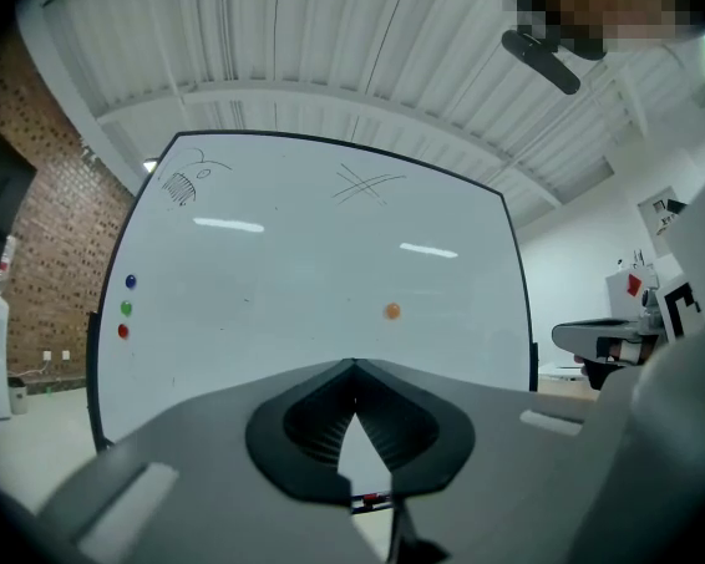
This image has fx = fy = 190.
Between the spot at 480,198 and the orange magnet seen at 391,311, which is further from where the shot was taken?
The spot at 480,198.
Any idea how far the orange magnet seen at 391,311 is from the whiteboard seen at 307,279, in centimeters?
Approx. 18.5 cm.
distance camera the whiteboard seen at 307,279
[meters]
Approx. 0.363 m.
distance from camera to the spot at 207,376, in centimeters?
Approx. 28.0 cm.
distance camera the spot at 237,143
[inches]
Approx. 15.6 in.
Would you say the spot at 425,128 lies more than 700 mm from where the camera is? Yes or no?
Yes.
